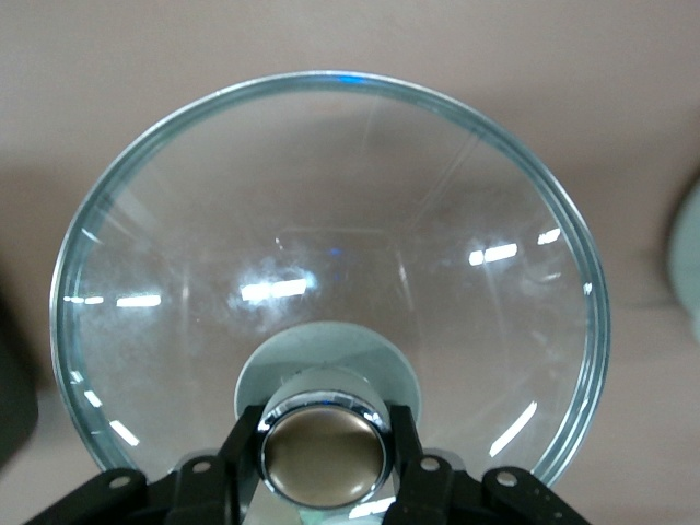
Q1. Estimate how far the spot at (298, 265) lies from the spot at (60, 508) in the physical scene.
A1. 29.3 centimetres

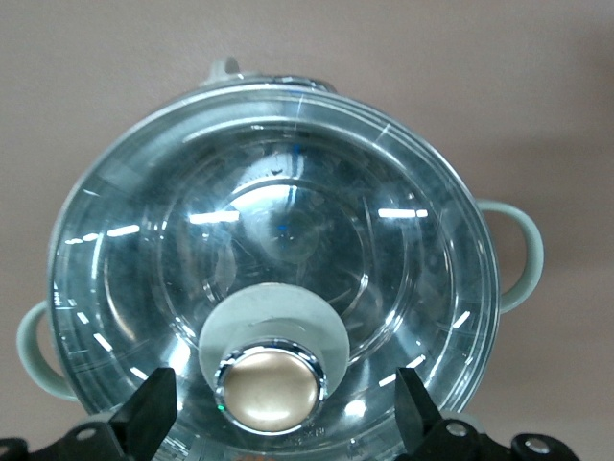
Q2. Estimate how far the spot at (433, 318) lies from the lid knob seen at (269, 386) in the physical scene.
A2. 10.2 centimetres

